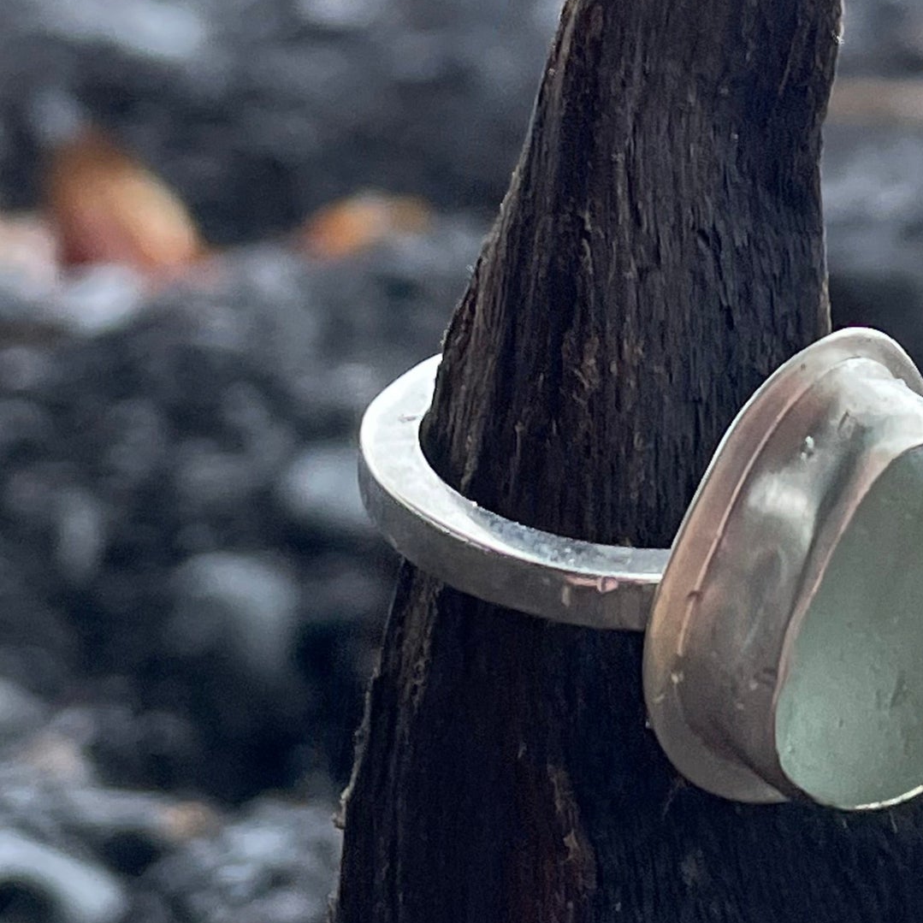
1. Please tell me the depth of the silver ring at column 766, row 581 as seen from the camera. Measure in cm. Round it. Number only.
10
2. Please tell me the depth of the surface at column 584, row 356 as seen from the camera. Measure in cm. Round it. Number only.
11
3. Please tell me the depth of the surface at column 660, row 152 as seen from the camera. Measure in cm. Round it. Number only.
11
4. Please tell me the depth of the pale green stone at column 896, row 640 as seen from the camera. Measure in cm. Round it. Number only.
10
